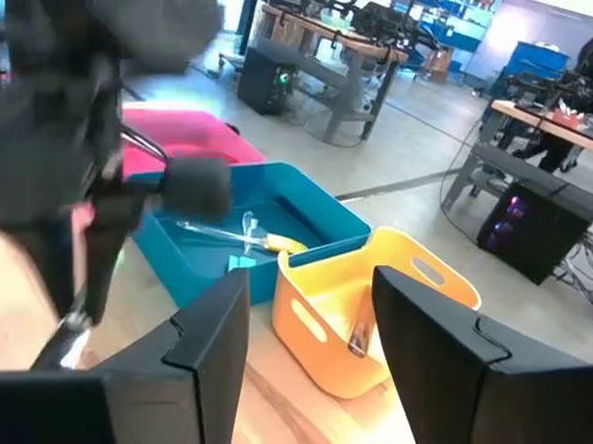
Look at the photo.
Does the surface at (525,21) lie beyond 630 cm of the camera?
No

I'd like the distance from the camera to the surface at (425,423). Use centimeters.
About 7.9 cm

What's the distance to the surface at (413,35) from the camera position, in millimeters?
About 3504 mm

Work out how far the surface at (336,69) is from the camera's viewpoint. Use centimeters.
About 337.2 cm

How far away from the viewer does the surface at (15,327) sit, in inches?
About 12.7 in

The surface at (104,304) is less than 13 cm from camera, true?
No

